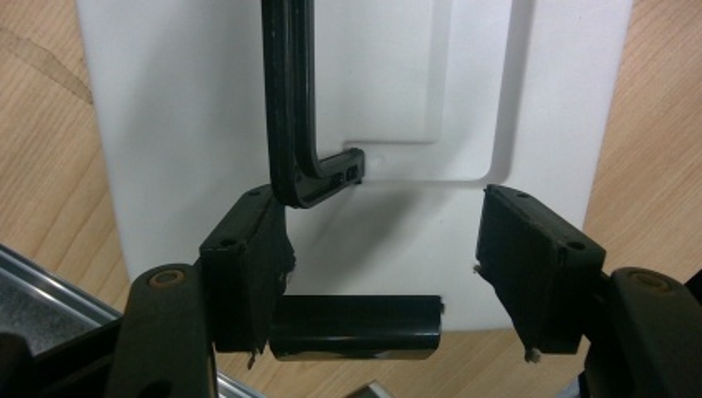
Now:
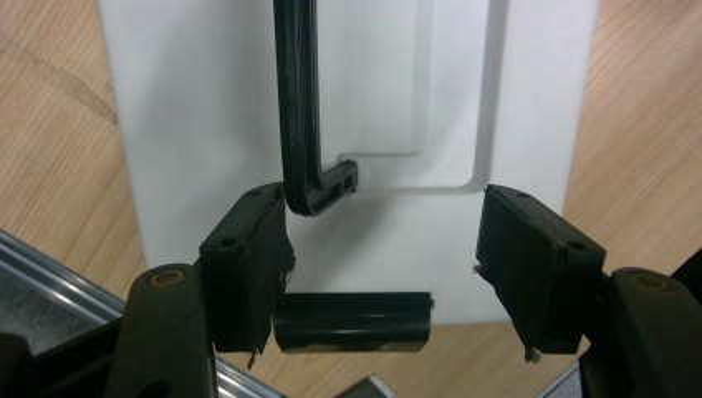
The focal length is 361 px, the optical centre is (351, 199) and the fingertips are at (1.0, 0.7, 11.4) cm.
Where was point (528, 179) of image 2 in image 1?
[552, 172]
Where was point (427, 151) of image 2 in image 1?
[442, 141]
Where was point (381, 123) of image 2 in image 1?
[391, 108]
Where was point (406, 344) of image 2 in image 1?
[412, 352]
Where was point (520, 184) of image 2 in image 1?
[542, 179]
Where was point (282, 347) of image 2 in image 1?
[276, 354]
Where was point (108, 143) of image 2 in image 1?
[82, 127]
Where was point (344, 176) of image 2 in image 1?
[347, 165]
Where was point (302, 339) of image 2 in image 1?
[299, 345]
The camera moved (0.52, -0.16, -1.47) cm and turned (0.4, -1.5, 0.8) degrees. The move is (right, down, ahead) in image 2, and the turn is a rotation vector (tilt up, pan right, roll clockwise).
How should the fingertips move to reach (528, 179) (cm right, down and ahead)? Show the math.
Same point in image 1: (552, 172)
Lens distortion: small
Without the rotation = (552, 172) rotated by (-0.4, 1.5, -0.8) degrees = (564, 171)
Shift in x = 564 - 528 = 36 px
Pixels from centre = 564 - 351 = 213 px
Depth = (focal length × move right - pixels from centre × move ahead) / shift = (361 × 0.52 - 213 × (-1.47)) / 36 = (187.72 - (-313.11)) / 36 = 500.83 / 36 = 13.9 cm
Right of the camera = (x - centre x) × depth / focal length = (528 - 351) × 13.9 / 361 = 6.8 cm
Down from the camera = (y - centre y) × depth / focal length = (179 - 199) × 13.9 / 361 = -0.8 cm
From the fingertips = (right, down, depth) - fingertips = (6.8, -0.8, 13.9) - (1.0, 0.7, 11.4) = (5.8, -1.5, 2.5) cm
Between the fingers? no
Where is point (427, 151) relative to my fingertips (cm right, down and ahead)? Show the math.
Same point in image 1: (442, 141)
Lens distortion: small
Without the rotation = (442, 141) rotated by (-0.4, 1.5, -0.8) degrees = (451, 142)
Shift in x = 451 - 427 = 24 px
Pixels from centre = 451 - 351 = 100 px
Depth = (focal length × move right - pixels from centre × move ahead) / shift = (361 × 0.52 - 100 × (-1.47)) / 24 = (187.72 - (-147)) / 24 = 334.72 / 24 = 13.9 cm
Right of the camera = (x - centre x) × depth / focal length = (427 - 351) × 13.9 / 361 = 2.9 cm
Down from the camera = (y - centre y) × depth / focal length = (151 - 199) × 13.9 / 361 = -1.8 cm
From the fingertips = (right, down, depth) - fingertips = (2.9, -1.8, 13.9) - (1.0, 0.7, 11.4) = (1.9, -2.5, 2.5) cm
Between the fingers? no
